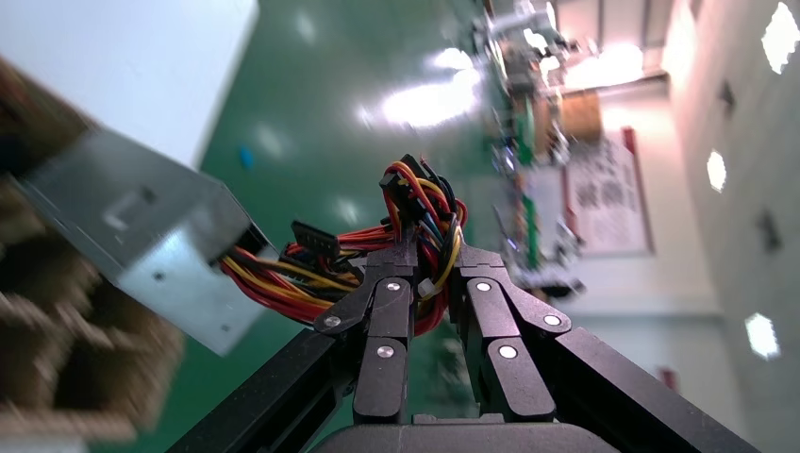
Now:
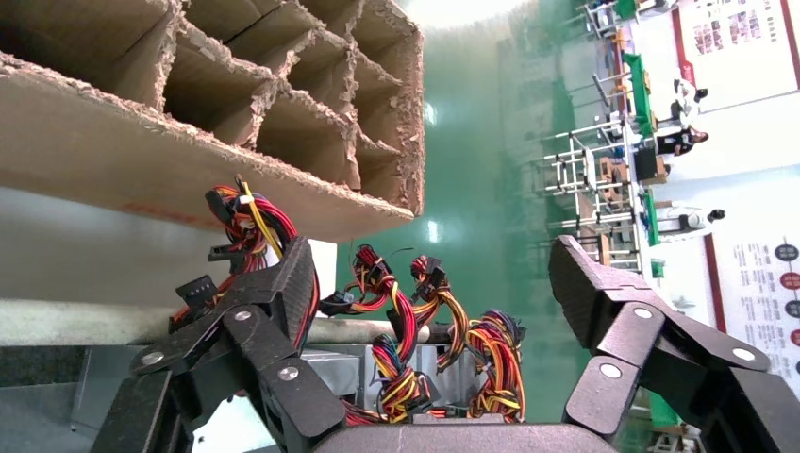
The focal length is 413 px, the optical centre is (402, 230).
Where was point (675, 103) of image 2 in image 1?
[558, 245]
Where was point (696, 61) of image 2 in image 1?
[578, 213]
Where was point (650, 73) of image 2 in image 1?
[540, 216]
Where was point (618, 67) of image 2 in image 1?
[518, 205]
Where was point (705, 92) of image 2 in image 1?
[582, 240]
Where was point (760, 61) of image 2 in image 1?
[624, 225]
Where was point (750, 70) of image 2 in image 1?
[617, 230]
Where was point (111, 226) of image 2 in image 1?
out of view
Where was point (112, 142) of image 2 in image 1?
out of view
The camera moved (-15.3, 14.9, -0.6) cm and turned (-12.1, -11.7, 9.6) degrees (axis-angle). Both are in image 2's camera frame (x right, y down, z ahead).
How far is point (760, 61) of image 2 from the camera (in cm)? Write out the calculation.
Same point in image 1: (624, 225)
Lens distortion: small
Without the rotation = (624, 225) rotated by (12.1, 11.7, -9.6) degrees = (747, 76)
Disparity in y = 76 - 61 = 15 px
Pixels from centre = 76 - 230 = -154 px
Depth = (focal length * move down - pixels from centre * move ahead) / disparity = (413 * 14.9 - (-154) * (-0.6)) / 15 = (6153.7 - 92.4) / 15 = 6061.3 / 15 = 404.1 cm
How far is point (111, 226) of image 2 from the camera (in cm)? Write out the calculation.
Same point in image 1: out of view, so can't triangulate
Estimated depth ~ 44.4 cm
